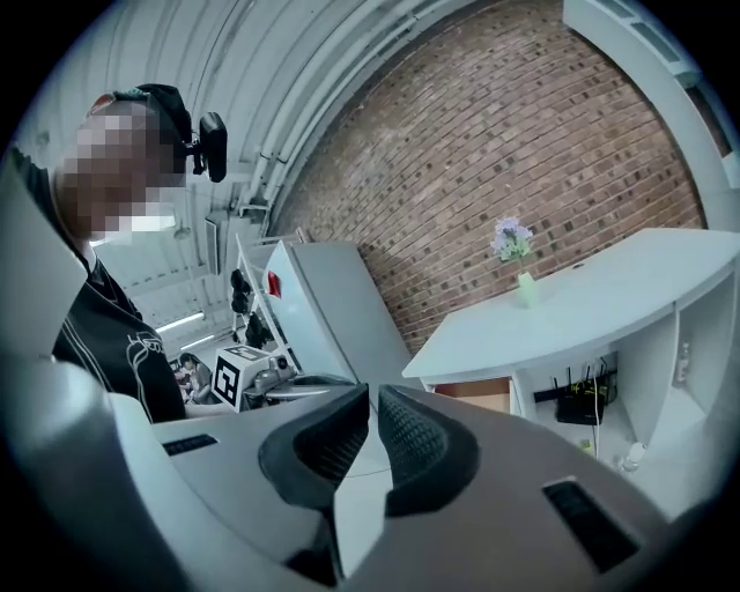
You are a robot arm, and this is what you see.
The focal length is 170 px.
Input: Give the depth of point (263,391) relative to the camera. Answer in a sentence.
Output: Relative to the camera, point (263,391) sits at a depth of 7.3 in.
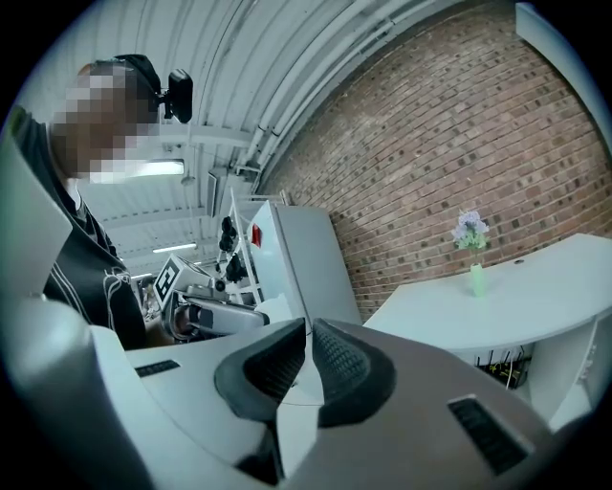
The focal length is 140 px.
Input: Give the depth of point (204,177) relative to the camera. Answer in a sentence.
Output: Relative to the camera, point (204,177) sits at a depth of 81.8 in.
